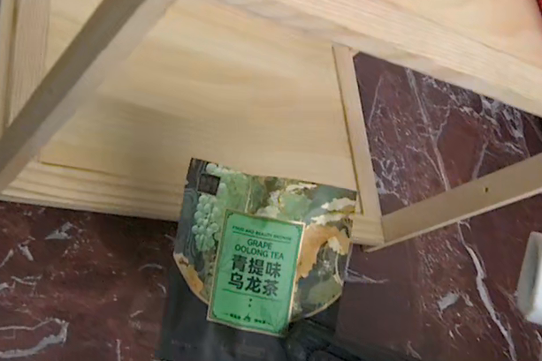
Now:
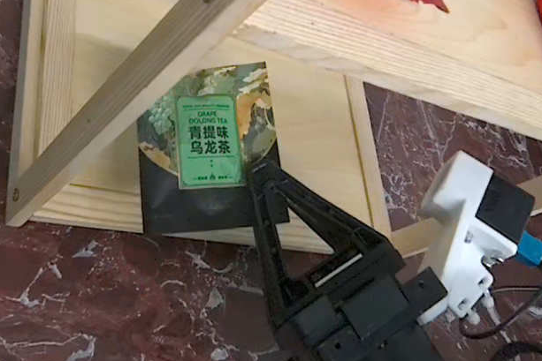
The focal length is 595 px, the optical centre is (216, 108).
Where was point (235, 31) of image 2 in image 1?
out of view
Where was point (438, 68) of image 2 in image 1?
[422, 32]
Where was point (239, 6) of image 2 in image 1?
out of view
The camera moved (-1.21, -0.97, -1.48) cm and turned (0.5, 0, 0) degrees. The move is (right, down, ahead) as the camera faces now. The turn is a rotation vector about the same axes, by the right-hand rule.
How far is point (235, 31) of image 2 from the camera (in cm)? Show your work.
Match in image 1: out of view, so can't triangulate
Depth ~ 18.7 cm
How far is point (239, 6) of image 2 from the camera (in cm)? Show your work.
Match in image 1: out of view, so can't triangulate
Depth ~ 17.6 cm
